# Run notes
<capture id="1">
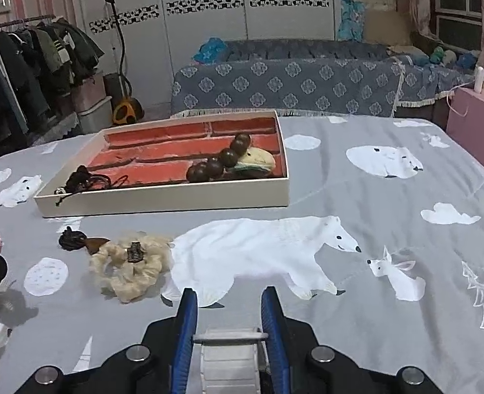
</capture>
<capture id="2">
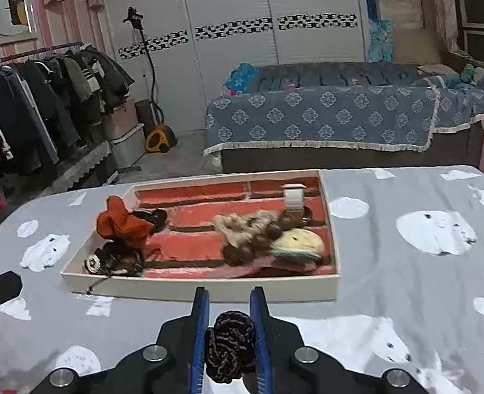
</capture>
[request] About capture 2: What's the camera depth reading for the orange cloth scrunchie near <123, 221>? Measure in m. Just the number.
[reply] 0.35
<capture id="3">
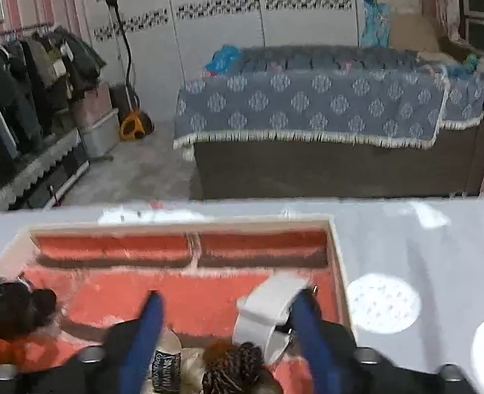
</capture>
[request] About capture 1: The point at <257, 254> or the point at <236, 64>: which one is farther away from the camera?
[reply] point at <236, 64>
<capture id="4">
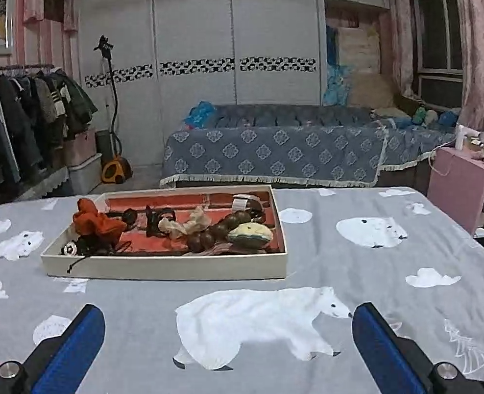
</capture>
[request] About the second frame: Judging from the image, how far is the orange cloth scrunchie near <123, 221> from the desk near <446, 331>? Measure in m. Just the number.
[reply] 0.37
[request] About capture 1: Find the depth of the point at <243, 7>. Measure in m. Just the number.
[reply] 2.94
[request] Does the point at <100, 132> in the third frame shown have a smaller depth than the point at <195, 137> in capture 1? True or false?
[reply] false
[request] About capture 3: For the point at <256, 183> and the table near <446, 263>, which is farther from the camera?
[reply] point at <256, 183>
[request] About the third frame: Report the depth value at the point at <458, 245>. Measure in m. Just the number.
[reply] 0.22
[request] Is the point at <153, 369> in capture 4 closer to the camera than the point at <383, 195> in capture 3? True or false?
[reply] true
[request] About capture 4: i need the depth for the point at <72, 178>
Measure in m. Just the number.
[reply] 2.63
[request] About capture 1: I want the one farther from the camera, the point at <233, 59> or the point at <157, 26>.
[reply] point at <157, 26>
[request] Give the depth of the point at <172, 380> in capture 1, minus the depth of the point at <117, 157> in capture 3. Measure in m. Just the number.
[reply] -2.50
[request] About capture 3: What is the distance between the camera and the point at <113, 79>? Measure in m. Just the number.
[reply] 3.10
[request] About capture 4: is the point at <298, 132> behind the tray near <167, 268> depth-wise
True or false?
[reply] true
